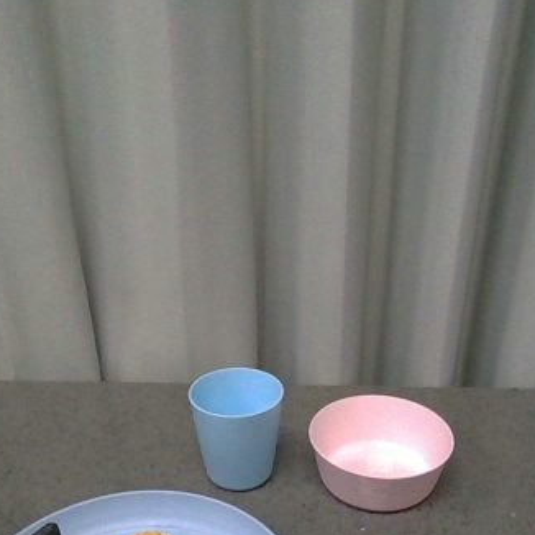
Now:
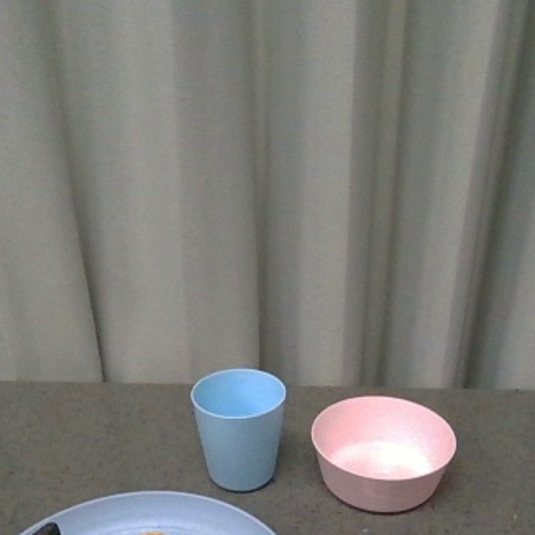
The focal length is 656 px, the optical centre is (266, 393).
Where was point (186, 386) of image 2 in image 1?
[184, 385]
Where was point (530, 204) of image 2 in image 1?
[528, 202]
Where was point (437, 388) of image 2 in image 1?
[435, 386]
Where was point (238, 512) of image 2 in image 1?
[236, 511]
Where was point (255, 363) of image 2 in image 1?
[253, 362]
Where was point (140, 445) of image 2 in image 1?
[138, 444]
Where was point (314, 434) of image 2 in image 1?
[311, 432]
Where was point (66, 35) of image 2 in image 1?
[63, 33]
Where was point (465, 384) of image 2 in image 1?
[463, 383]
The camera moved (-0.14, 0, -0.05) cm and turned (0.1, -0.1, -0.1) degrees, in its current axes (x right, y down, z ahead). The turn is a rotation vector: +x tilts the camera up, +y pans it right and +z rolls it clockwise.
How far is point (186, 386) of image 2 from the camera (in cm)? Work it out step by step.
In image 1: (184, 385)
Lens distortion: small
With the camera's turn undone = (184, 385) rotated by (-0.1, 0.1, 0.1) degrees = (185, 386)
Parallax in x = 185 - 186 = -1 px, too small to triangulate
Estimated depth: about 71.4 cm
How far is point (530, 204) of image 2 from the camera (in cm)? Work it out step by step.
In image 1: (528, 202)
Lens distortion: small
With the camera's turn undone = (528, 202) rotated by (-0.1, 0.1, 0.1) degrees = (530, 204)
Parallax in x = 530 - 530 = 0 px, too small to triangulate
Estimated depth: about 63.3 cm
